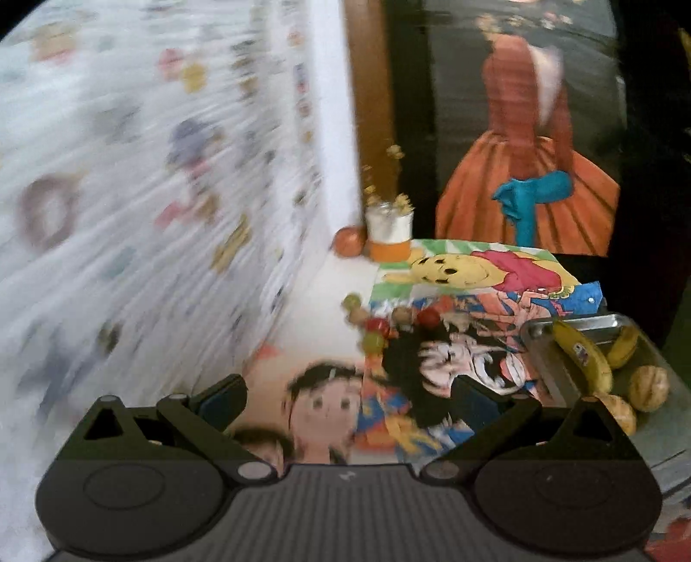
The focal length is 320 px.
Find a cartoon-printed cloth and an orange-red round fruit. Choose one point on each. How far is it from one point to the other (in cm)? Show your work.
Cartoon-printed cloth: at (483, 276), depth ~ 51.6 cm
Orange-red round fruit: at (349, 241), depth ~ 60.9 cm
Gap across the image ~ 24.1 cm
Depth gap = 60.9 - 51.6 = 9.3 cm
Straight-line distance = sqrt(gap across the image**2 + depth gap**2) = sqrt(24.1**2 + 9.3**2) = 25.8 cm
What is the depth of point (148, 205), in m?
0.161
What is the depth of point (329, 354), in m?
0.374
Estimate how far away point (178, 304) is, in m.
0.196
